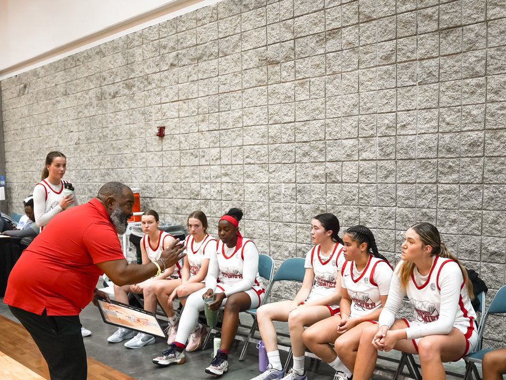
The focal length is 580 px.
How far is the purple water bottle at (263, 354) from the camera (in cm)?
449.2
